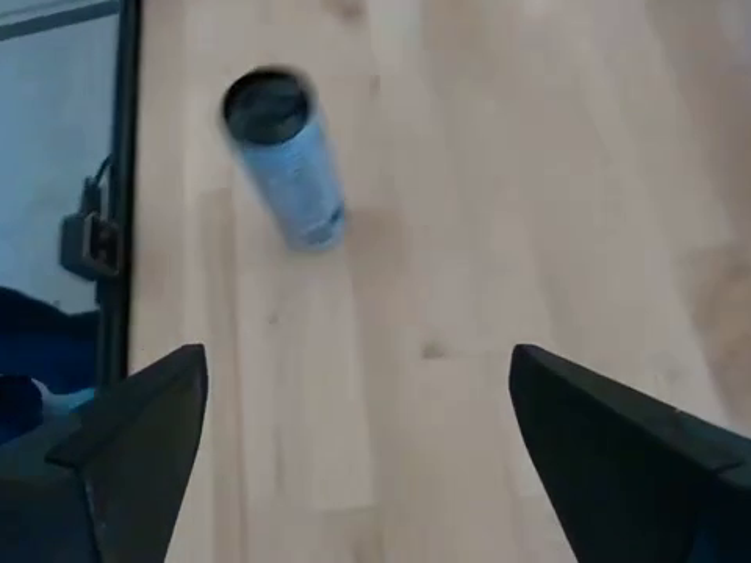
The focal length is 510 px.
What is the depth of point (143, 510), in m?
0.073
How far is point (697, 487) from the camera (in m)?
0.063
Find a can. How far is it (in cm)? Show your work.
Position in the image: (285, 157)
Edges: (248, 173), (328, 146)
Size in the image = sqrt((328 - 248)^2 + (173 - 146)^2) = 84 px
Actual size ≈ 5.0 cm
Distance = focal length * actual size / size in the image = 510 * 5.0 / 84 = 30.4 cm
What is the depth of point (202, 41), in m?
0.515
